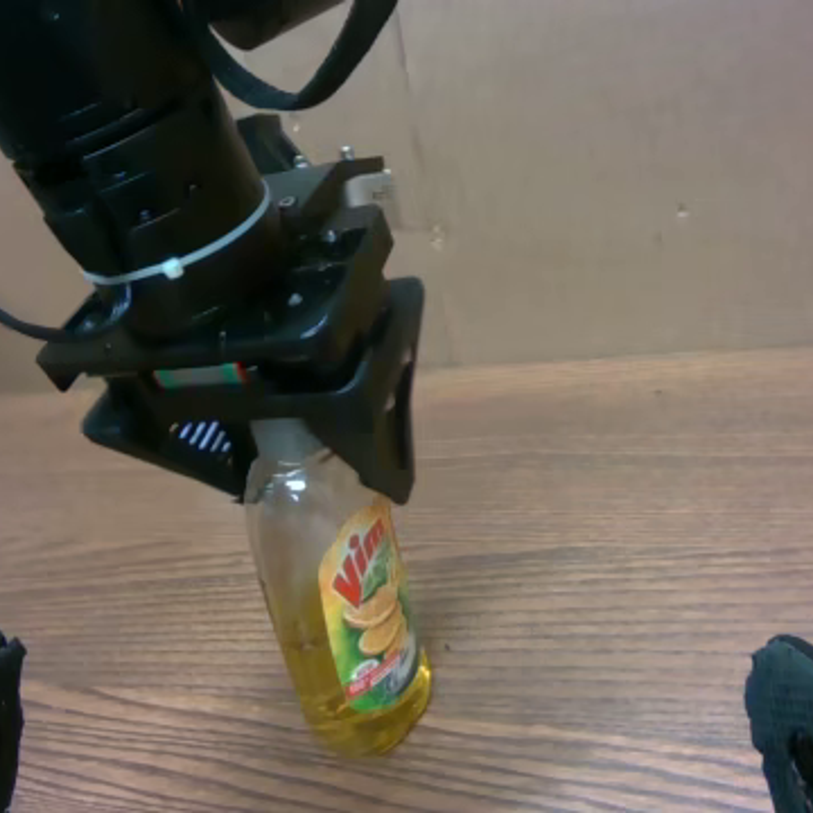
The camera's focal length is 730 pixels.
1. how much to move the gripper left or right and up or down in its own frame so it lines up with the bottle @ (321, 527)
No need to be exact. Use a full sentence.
The alignment correction needed for the bottle @ (321, 527) in the gripper frame is 1 in left and 3 in down.
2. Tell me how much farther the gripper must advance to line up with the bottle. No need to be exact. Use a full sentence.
In the gripper's forward direction, the gap from the tips to the bottle measures 6 in.
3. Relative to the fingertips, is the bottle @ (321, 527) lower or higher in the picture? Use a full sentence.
The bottle @ (321, 527) is higher in the picture.
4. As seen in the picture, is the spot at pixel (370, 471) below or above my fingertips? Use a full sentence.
In the picture, the spot at pixel (370, 471) is above the fingertips.
